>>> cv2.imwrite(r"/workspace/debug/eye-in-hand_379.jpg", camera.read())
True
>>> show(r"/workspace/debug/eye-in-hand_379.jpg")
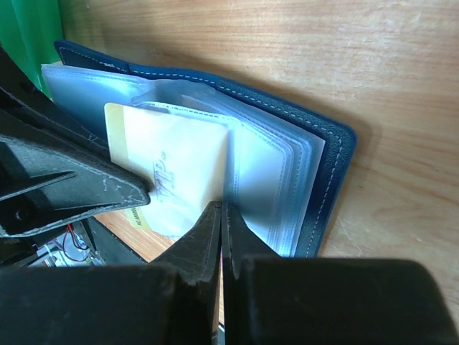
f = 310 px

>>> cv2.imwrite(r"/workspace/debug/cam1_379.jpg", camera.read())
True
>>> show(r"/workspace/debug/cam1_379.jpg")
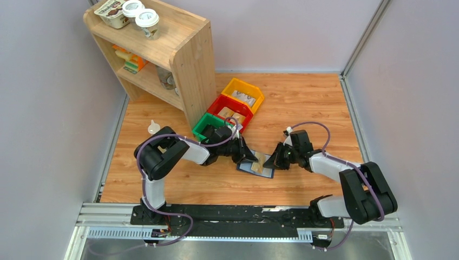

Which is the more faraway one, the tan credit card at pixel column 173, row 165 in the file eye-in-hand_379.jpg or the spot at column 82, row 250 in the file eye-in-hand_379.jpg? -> spot at column 82, row 250 in the file eye-in-hand_379.jpg
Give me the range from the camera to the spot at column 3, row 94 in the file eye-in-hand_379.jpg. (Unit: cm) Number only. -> 14
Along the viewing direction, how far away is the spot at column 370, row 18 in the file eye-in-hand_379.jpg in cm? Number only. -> 8
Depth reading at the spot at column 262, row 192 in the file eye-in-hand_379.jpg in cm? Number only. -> 13
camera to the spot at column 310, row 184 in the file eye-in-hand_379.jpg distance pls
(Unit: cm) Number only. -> 11
